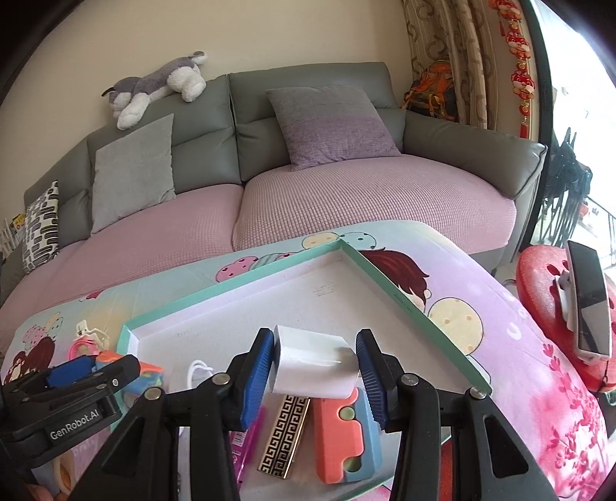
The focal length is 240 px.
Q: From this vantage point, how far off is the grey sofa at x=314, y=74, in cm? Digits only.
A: 76.3
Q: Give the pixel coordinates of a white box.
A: x=311, y=367
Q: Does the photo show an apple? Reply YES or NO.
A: NO
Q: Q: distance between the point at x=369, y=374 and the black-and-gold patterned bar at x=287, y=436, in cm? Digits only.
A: 9.0
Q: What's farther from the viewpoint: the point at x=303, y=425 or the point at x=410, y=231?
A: point at x=410, y=231
